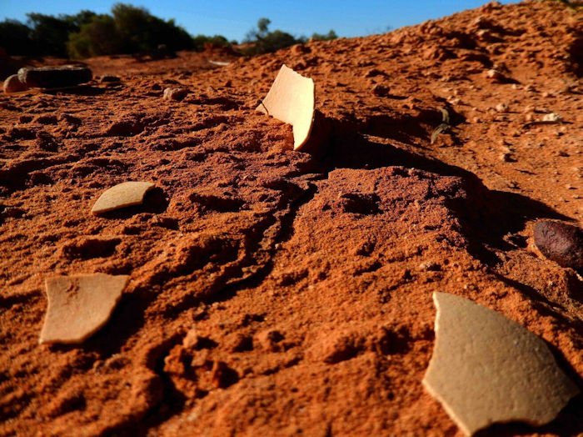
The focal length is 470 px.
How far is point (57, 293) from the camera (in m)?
0.125
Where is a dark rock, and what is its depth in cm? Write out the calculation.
Position in the image: (55, 76)
Endpoints: (18, 77), (92, 75)
Apparent span = √((92 − 18)² + (77 − 75)²) = 74 px
True span ≈ 5.0 cm
Distance = focal length × true span ÷ apparent span = 470 × 5.0 ÷ 74 = 31.8 cm
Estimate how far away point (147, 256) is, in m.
0.142
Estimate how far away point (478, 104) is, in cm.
31.9
